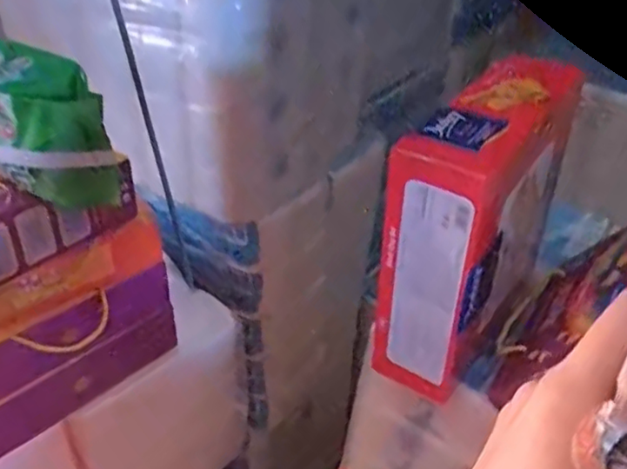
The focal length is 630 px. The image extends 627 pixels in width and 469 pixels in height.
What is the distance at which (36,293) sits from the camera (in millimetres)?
593

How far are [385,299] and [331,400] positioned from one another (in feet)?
2.24

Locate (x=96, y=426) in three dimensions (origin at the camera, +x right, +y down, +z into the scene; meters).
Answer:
(-0.245, 0.217, 0.706)

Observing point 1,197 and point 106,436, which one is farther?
point 106,436

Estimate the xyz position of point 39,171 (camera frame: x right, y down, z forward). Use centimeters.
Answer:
(-22.1, -5.1, 50.6)

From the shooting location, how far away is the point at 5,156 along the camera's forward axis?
49.5cm

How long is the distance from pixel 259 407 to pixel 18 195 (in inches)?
28.21

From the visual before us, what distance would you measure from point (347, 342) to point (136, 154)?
53.4 cm

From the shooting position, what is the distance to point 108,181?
563 mm

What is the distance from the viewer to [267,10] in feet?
2.65

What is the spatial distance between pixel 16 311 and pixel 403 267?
36.6 centimetres

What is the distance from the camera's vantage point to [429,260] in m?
0.57

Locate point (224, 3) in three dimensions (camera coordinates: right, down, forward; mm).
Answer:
(-103, -267, 725)

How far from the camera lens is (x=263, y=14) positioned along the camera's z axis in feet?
2.64

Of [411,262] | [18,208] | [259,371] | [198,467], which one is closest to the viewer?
[18,208]

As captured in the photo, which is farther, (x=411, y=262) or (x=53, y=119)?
(x=411, y=262)

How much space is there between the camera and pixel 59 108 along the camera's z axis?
468mm

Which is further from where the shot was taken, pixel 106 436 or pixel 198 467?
pixel 198 467

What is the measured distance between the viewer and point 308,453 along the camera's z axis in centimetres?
122.9

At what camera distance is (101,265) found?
2.045 ft

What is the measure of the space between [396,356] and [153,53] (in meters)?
0.47

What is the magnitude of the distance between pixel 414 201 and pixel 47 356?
395mm

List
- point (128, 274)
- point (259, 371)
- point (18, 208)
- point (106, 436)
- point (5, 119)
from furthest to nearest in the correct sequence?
point (259, 371) > point (106, 436) > point (128, 274) > point (18, 208) > point (5, 119)
